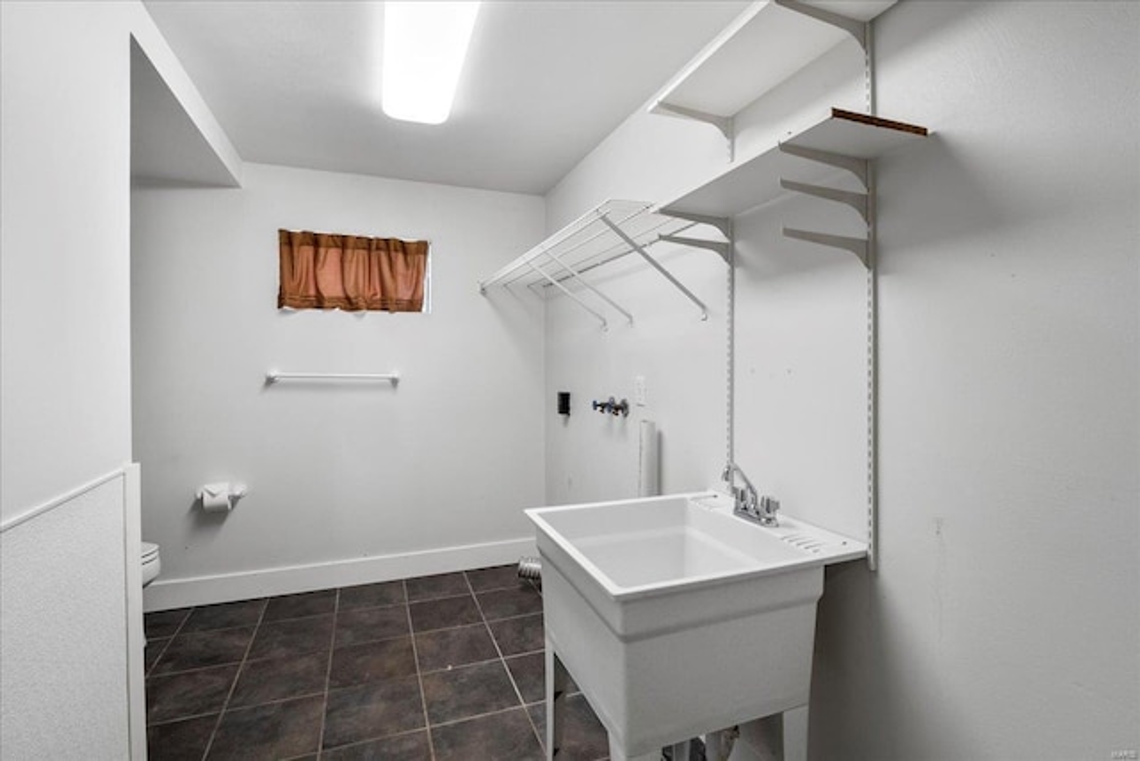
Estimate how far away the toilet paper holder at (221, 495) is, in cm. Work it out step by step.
Opposite edges: (195, 496), (245, 494)
Physical size ~ 26.8 cm
Size in the image = sqrt((245 - 195)**2 + (496 - 494)**2) = 50 px
Focal length ~ 520 px
Depth = focal length * physical size / size in the image = 520 * 26.8 / 50 = 278.7 cm
